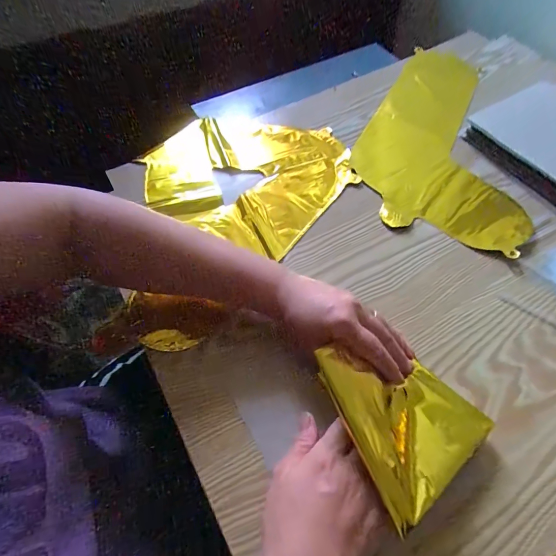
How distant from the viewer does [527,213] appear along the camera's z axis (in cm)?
44.5

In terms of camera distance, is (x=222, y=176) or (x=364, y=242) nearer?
(x=364, y=242)

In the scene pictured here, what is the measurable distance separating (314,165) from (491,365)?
33.1 centimetres

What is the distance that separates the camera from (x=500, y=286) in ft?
1.28

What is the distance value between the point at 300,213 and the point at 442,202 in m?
0.19

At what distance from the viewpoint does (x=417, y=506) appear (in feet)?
0.81

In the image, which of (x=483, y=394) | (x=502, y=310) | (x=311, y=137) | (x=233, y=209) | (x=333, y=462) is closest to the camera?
(x=333, y=462)

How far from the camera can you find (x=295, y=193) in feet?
1.55

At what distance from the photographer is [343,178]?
0.47m

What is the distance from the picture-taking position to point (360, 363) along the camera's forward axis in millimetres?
289

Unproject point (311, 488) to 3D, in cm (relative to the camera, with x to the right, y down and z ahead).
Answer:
(2.4, 14.8, 24.3)

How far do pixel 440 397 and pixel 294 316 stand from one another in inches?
6.09

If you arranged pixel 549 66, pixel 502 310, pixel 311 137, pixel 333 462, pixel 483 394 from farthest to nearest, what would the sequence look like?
pixel 549 66 > pixel 311 137 > pixel 502 310 > pixel 483 394 > pixel 333 462

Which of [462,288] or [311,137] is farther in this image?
[311,137]

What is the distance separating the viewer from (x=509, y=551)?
267 millimetres

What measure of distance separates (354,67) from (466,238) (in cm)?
51.7

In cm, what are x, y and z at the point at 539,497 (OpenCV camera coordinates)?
(21.7, 18.2, 28.6)

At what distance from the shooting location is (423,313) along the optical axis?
0.37m

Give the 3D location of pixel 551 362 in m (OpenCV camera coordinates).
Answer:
(0.276, 0.085, 0.347)

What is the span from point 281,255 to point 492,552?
32.3cm

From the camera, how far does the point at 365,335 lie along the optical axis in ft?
0.96

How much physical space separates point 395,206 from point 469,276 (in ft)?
0.41

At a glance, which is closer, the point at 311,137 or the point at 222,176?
the point at 222,176
